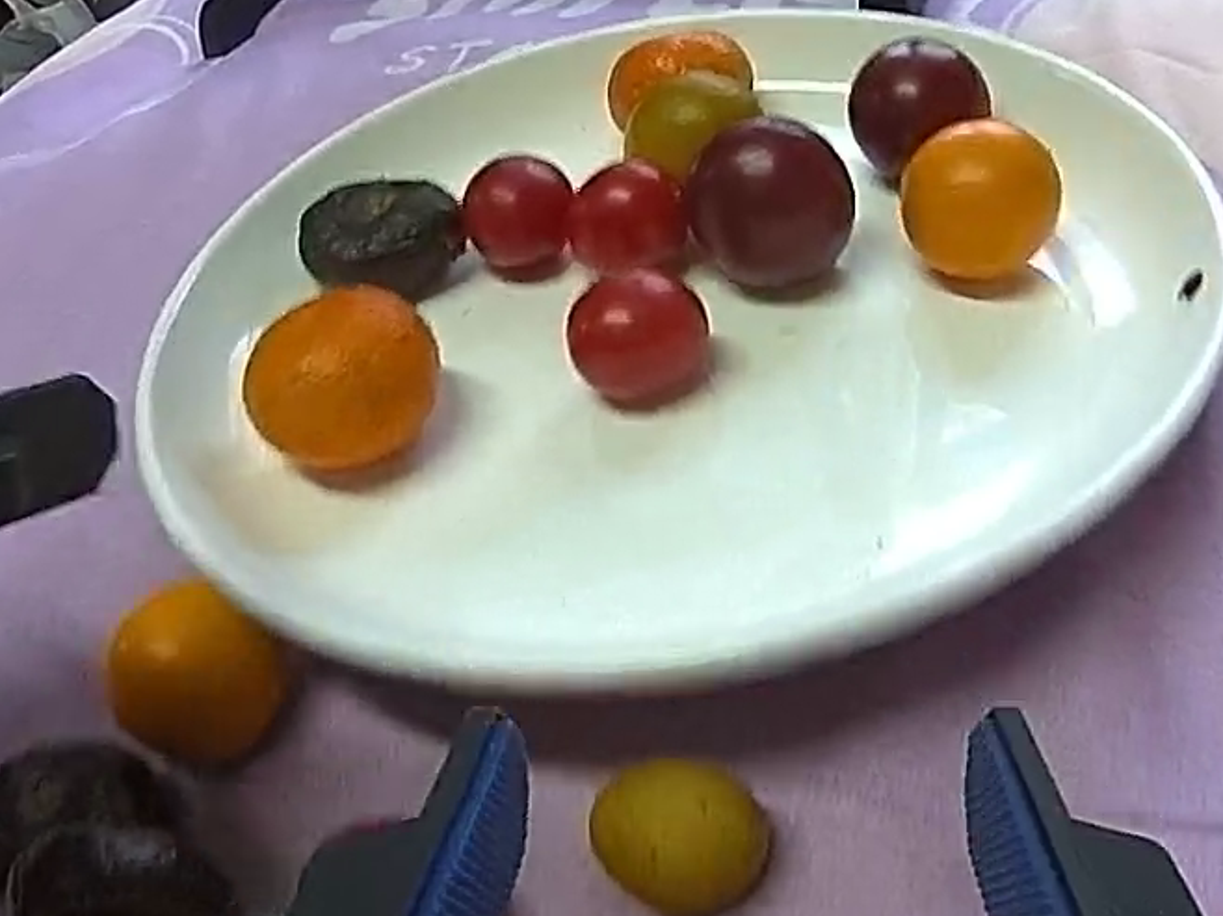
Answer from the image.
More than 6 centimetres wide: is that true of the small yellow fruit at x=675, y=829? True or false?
false
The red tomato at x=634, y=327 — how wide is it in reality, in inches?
roughly 1.2 inches
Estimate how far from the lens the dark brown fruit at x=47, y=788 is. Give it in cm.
That's 18.2 centimetres.
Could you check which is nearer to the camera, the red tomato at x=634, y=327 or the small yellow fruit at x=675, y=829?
Going with the small yellow fruit.
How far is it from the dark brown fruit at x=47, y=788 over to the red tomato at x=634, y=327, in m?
Around 0.155 metres.
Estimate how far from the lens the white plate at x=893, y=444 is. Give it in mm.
The depth is 236 millimetres.
